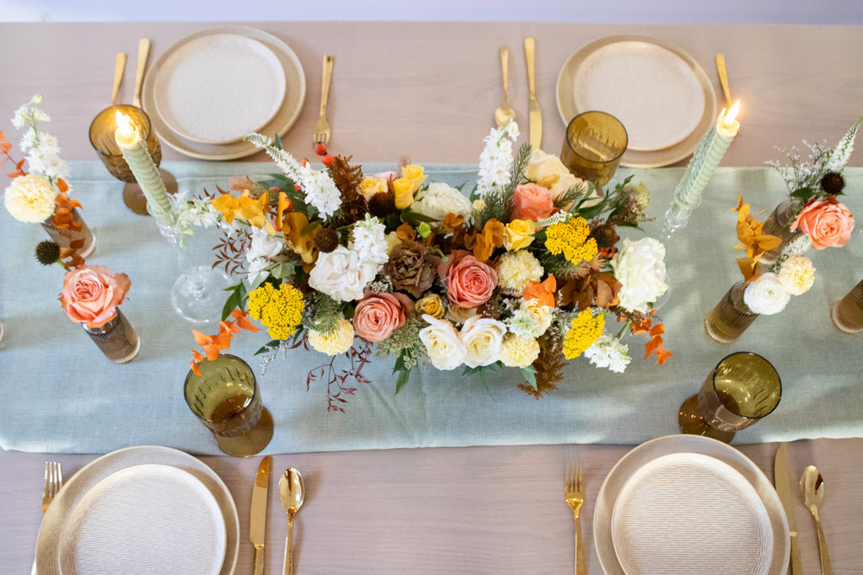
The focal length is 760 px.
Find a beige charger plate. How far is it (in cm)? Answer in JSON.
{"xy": [240, 145], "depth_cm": 129.9}
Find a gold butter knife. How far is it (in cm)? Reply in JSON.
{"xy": [533, 98], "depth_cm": 135.7}
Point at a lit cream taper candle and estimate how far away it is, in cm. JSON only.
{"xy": [701, 169], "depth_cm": 110.3}
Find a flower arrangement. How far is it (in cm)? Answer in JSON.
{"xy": [437, 267], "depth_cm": 98.8}
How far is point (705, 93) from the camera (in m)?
1.35
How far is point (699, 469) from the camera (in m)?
1.08
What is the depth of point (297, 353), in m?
1.17
